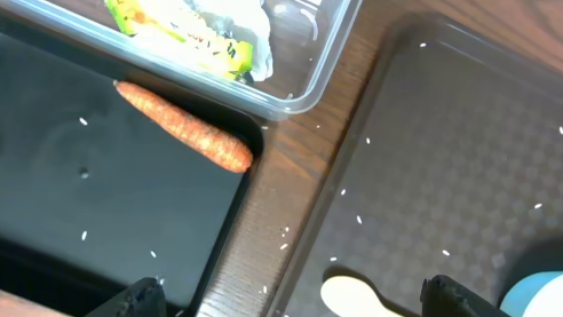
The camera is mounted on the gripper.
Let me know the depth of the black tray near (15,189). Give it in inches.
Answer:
12.3 inches
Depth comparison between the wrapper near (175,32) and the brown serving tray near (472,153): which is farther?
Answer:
The brown serving tray
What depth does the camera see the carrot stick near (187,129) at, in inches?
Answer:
11.9 inches
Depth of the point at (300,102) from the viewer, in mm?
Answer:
234 millimeters
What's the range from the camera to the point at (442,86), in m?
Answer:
0.342 meters
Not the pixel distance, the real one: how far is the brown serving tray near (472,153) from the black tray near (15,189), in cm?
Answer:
39.9 centimeters
